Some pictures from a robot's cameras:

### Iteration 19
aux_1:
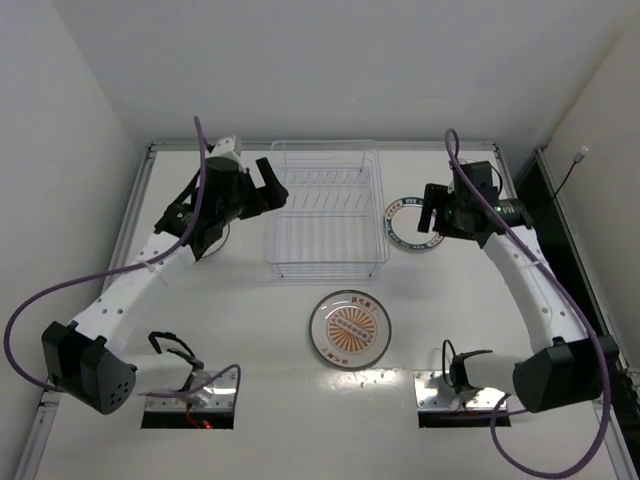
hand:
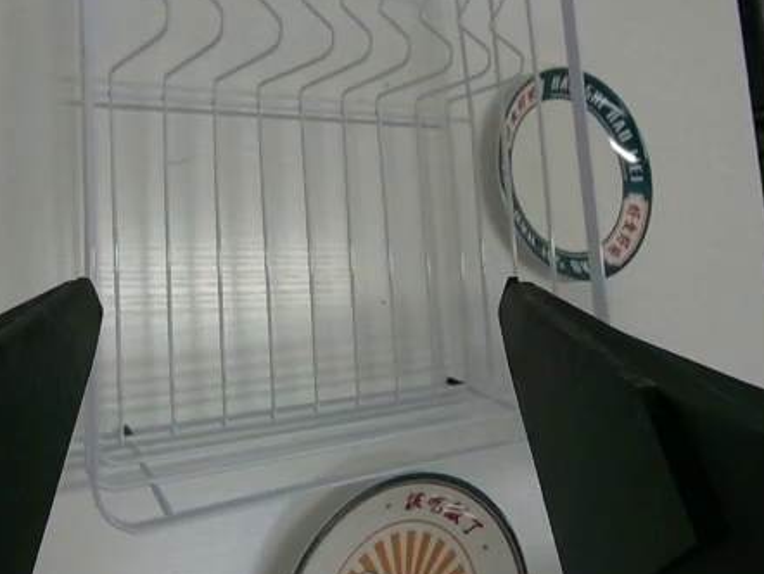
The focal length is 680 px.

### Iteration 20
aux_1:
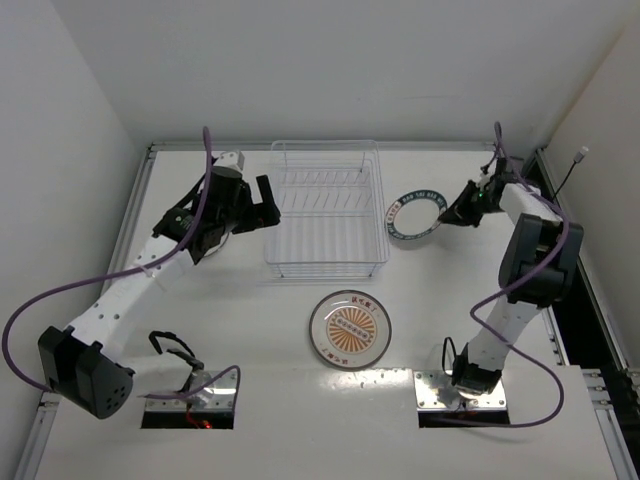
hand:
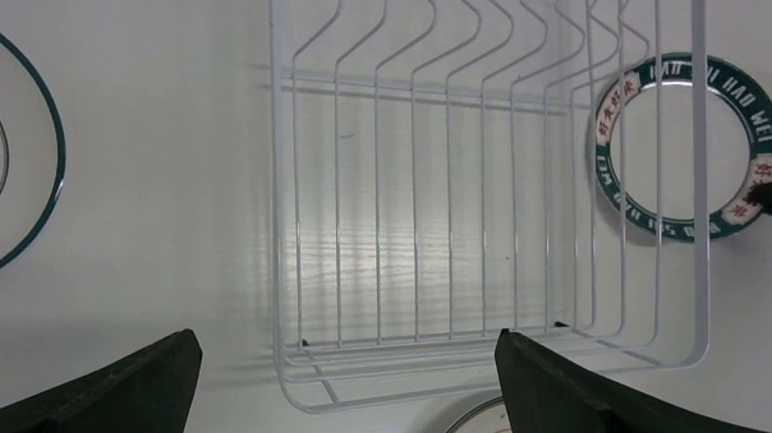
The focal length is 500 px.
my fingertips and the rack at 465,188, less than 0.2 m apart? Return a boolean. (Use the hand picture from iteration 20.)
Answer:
False
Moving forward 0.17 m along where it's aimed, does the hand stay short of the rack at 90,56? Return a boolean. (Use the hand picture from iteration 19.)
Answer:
True
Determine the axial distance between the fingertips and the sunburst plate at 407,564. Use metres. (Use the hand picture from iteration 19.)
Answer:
0.028
